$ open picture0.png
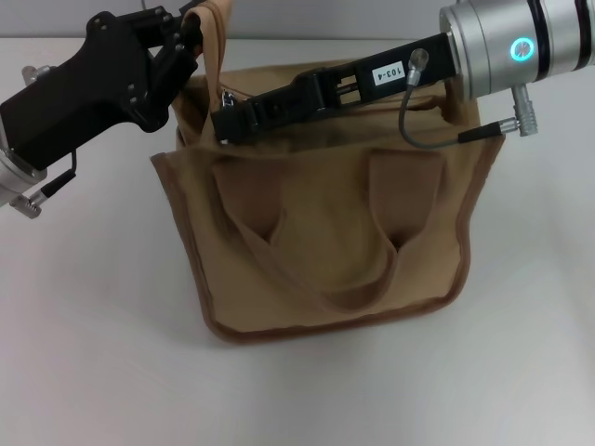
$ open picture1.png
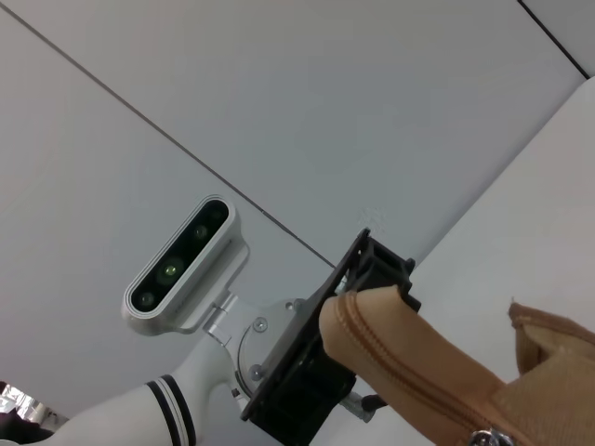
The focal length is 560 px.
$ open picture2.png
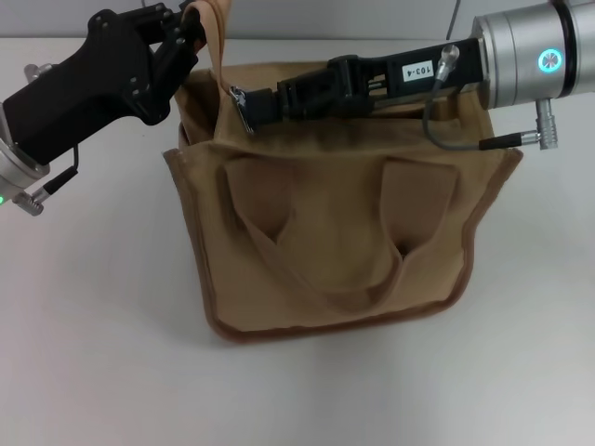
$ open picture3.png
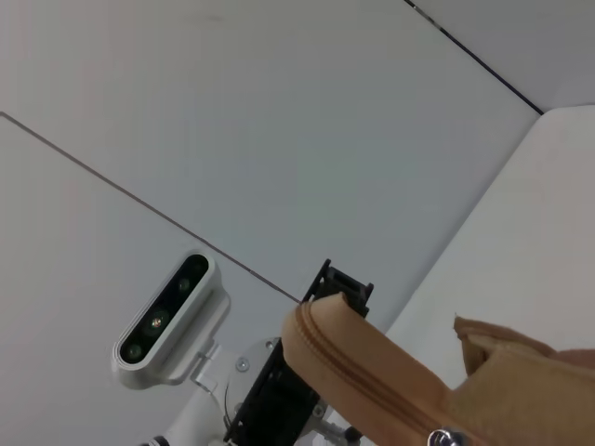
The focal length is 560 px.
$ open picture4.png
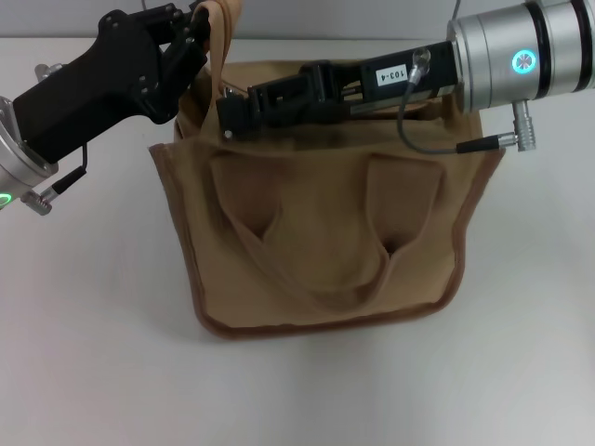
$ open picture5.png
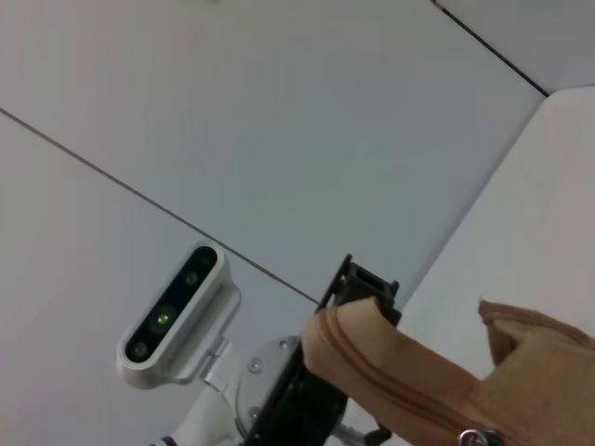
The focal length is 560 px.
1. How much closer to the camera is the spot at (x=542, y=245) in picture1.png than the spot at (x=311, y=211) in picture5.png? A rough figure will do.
14 centimeters
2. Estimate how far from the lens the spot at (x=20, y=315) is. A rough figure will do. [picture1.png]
roughly 70 centimeters
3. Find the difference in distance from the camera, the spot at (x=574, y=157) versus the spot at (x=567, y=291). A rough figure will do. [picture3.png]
roughly 12 centimeters
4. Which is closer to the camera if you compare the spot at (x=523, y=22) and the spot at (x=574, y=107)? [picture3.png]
the spot at (x=523, y=22)
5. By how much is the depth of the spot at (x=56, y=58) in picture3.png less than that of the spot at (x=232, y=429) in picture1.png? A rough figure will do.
14 centimeters
